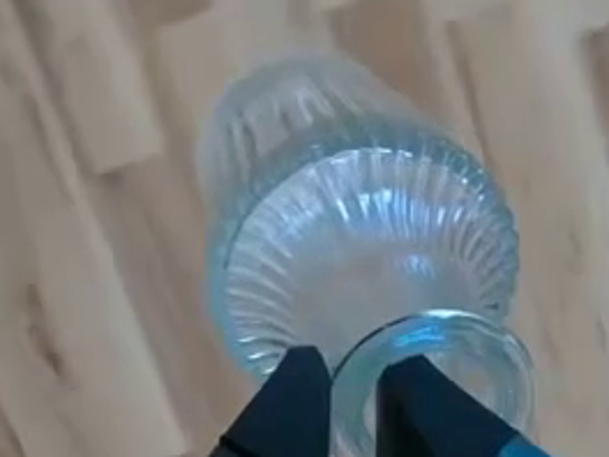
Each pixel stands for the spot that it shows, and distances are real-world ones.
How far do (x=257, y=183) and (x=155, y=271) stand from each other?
0.227 meters

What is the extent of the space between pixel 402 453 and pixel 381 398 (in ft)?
0.037

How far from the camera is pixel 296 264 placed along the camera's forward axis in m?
0.131

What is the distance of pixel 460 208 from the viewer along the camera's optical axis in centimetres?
13.5

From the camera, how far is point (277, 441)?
0.073 m

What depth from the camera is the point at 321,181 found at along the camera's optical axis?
0.132m

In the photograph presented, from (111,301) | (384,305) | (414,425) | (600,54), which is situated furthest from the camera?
(111,301)

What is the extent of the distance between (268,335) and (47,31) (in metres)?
0.256

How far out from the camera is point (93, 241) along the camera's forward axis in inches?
13.94

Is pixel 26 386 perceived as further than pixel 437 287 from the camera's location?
Yes

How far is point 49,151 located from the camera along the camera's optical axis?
1.143ft

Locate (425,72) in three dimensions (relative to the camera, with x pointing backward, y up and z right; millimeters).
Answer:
(-317, 65, 50)

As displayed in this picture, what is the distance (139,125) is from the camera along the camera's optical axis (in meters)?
0.339

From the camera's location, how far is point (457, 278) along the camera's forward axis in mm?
131

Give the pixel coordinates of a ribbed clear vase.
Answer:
[356, 215]

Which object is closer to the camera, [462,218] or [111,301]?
[462,218]

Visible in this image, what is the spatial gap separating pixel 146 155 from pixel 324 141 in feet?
0.718

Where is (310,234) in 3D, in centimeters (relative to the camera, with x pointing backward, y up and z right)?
(-13.1, -0.1, 0.1)
